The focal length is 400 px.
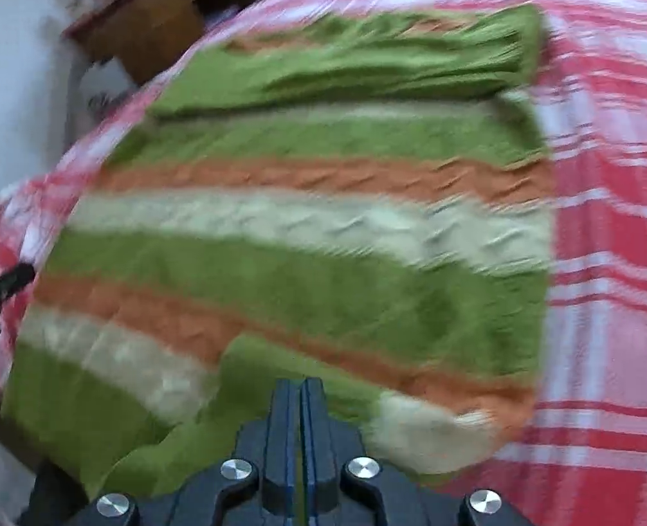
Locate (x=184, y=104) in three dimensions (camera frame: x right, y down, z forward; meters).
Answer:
(-0.144, -0.170, 0.377)

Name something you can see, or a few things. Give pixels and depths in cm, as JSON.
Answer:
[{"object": "striped sweater", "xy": [300, 205], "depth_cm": 23.9}]

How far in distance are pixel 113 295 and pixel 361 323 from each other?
0.626 feet

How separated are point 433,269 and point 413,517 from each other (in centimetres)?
13.3

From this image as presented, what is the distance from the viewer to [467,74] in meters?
0.26

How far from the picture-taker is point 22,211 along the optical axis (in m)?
0.43

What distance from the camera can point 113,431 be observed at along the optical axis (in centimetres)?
20.5

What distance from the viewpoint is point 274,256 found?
222mm

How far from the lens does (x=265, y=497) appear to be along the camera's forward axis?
0.07 m

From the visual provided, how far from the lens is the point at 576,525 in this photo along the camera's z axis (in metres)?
0.10

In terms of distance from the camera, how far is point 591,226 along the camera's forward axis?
0.538 feet

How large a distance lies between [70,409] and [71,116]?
6.383 ft

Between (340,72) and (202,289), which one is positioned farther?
(340,72)

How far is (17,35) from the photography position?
1.23 metres

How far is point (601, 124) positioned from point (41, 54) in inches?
85.28

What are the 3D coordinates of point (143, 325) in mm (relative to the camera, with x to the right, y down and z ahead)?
(-114, 39, 232)

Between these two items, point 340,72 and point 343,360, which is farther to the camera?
point 340,72

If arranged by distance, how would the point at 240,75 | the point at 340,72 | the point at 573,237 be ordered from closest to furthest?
the point at 573,237 → the point at 340,72 → the point at 240,75
